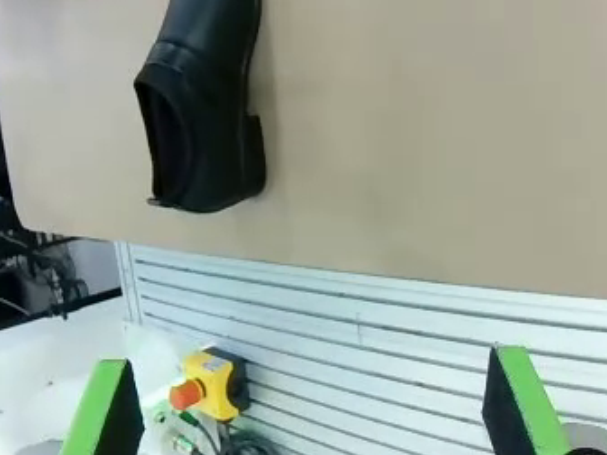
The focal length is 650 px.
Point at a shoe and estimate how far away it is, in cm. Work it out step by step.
Pixel: (206, 148)
Endpoints: (150, 53), (251, 51)
Size in pixels = sqrt((251 - 150)**2 + (53 - 51)**2) = 101 px
True size ~ 8.3 cm
Distance from the camera = focal length * true size / size in pixels = 650 * 8.3 / 101 = 53.4 cm
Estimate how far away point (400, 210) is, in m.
0.480
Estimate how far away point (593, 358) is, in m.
0.525
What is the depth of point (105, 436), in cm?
12.2
